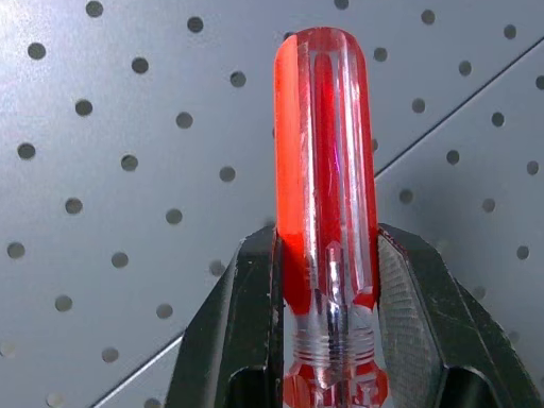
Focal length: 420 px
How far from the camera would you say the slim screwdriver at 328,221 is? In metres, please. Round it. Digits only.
0.09

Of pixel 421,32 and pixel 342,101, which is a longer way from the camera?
pixel 421,32

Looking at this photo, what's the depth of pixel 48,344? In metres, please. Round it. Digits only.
0.18

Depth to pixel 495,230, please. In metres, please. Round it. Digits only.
0.20

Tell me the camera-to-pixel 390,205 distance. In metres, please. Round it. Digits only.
0.19

